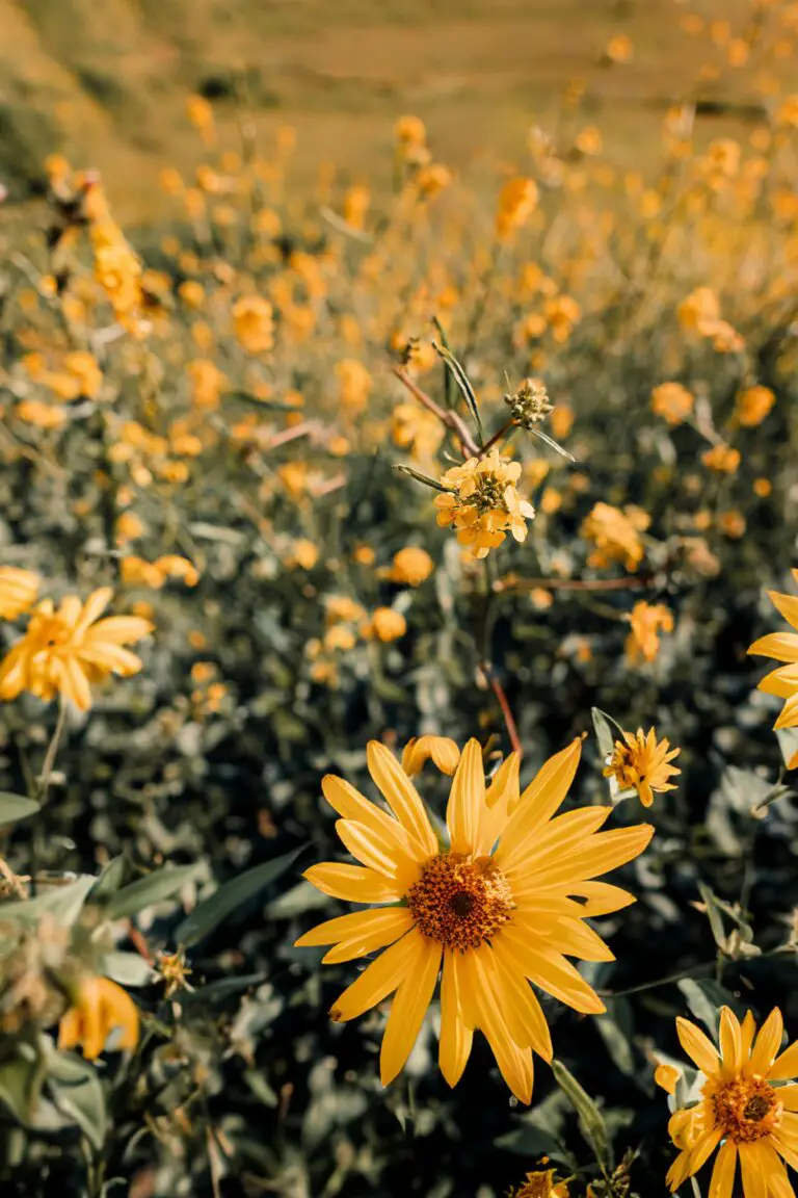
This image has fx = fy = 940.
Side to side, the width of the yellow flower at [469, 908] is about 0.067 metres.
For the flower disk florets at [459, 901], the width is 0.020 metres.
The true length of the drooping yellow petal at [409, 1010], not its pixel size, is 0.028 metres.
